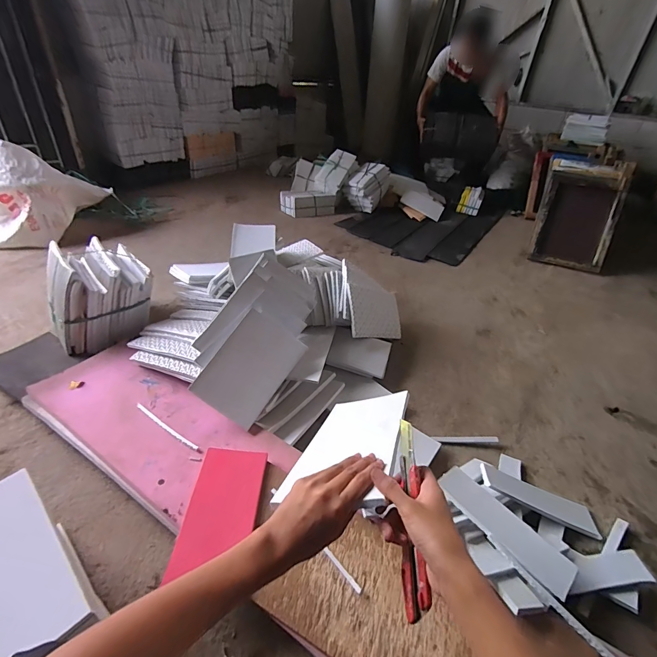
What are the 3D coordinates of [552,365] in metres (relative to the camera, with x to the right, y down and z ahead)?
(0.785, 0.130, 1.289)

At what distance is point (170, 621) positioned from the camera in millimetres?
287

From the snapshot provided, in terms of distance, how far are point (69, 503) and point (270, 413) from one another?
452 millimetres

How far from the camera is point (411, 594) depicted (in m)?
0.351

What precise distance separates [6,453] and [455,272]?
5.725ft

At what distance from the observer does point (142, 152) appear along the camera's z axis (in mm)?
2411

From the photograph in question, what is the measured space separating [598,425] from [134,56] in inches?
115.06

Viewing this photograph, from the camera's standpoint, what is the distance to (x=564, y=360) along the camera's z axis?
1.316 meters

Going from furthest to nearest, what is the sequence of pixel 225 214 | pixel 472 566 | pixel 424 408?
1. pixel 225 214
2. pixel 424 408
3. pixel 472 566

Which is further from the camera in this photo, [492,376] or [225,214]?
[225,214]

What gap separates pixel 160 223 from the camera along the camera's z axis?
205.3 cm

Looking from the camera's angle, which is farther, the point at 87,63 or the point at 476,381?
the point at 87,63

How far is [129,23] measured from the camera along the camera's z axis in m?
2.109

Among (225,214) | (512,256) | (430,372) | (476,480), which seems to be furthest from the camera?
(225,214)

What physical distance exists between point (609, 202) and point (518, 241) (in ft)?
1.441

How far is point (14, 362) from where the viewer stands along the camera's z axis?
103.6cm

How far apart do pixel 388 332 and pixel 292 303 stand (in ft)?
1.278

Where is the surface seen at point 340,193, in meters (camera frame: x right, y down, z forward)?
(0.075, -0.856, 2.342)

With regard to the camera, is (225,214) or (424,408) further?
(225,214)

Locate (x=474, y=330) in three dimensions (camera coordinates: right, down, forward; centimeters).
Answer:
(56.0, 0.7, 141.6)

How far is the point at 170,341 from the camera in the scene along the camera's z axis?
103.4 centimetres

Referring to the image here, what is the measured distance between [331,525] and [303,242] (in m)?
1.147

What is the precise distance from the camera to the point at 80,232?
179.7 centimetres
